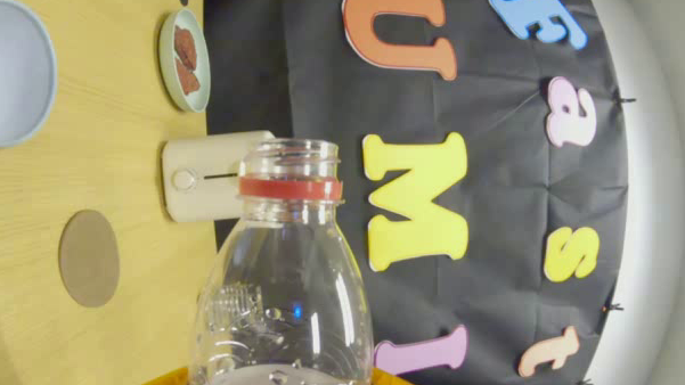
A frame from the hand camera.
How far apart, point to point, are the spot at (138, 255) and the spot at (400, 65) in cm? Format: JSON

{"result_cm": 78.4}

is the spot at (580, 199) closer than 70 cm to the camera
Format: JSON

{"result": false}

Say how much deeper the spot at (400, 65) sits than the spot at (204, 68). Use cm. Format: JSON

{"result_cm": 24.3}

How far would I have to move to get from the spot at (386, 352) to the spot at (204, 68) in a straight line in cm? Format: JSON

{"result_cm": 90.7}

